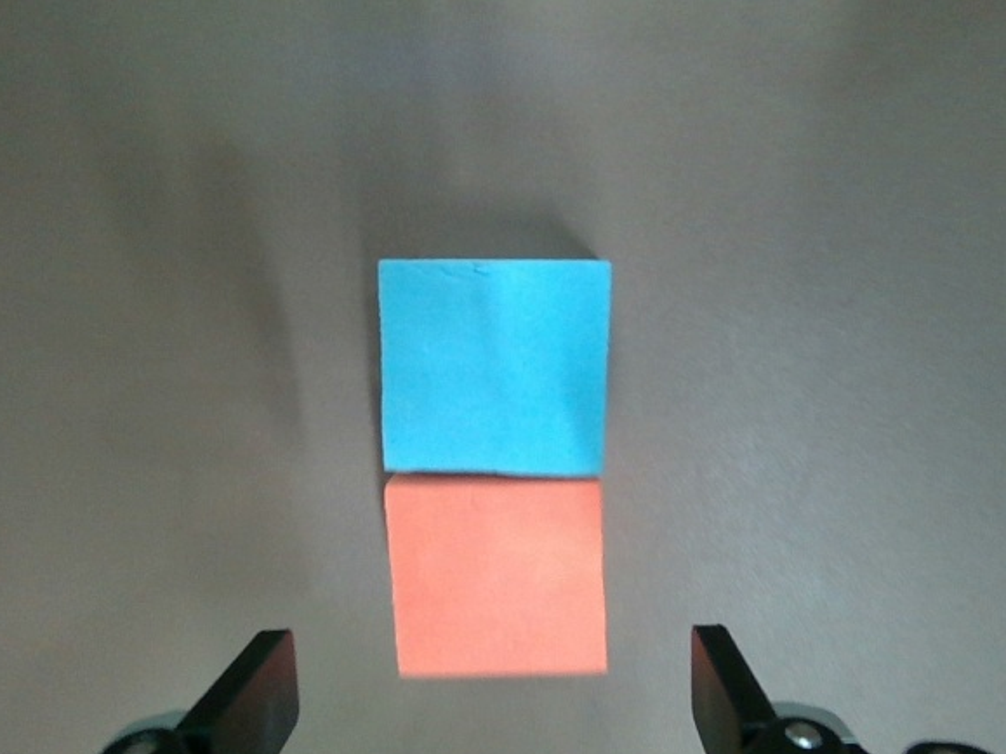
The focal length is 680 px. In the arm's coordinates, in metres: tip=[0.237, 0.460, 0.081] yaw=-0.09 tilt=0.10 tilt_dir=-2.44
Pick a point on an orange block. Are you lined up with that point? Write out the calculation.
Orange block: at (494, 556)
Going straight down, the gripper lands at: (508, 575)
Error right in the picture ≈ -0.004 m
Error up in the picture ≈ 0.006 m
Picture right, in the arm's axes = (cos(yaw), sin(yaw)) = (cos(-0.09), sin(-0.09)) = (0.996, -0.090)
Picture up, in the arm's axes = (-sin(yaw), cos(yaw)) = (0.090, 0.996)
Move = error right × picture right + error up × picture up = -0.004 × (0.996, -0.090) + 0.006 × (0.090, 0.996) = (-0.003, 0.006) m
Goal = tip + move = (0.237, 0.460) + (-0.003, 0.006) = (0.234, 0.466) m
Distance to move = √((-0.003)² + 0.006²) = 0.007 m
Lined up (within 0.02 m)? 0.007 < 0.02, so yes
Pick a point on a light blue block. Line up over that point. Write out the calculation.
Light blue block: at (494, 344)
Going straight down, the gripper lands at: (508, 575)
Error right in the picture ≈ -0.002 m
Error up in the picture ≈ 0.067 m
Picture right, in the arm's axes = (cos(yaw), sin(yaw)) = (cos(-0.09), sin(-0.09)) = (0.996, -0.090)
Picture up, in the arm's axes = (-sin(yaw), cos(yaw)) = (0.090, 0.996)
Move = error right × picture right + error up × picture up = -0.002 × (0.996, -0.090) + 0.067 × (0.090, 0.996) = (0.004, 0.067) m
Goal = tip + move = (0.237, 0.460) + (0.004, 0.067) = (0.241, 0.527) m
Distance to move = √(0.004² + 0.067²) = 0.067 m
Lined up to begin with (within 0.02 m)? 0.067 ≥ 0.02, so no
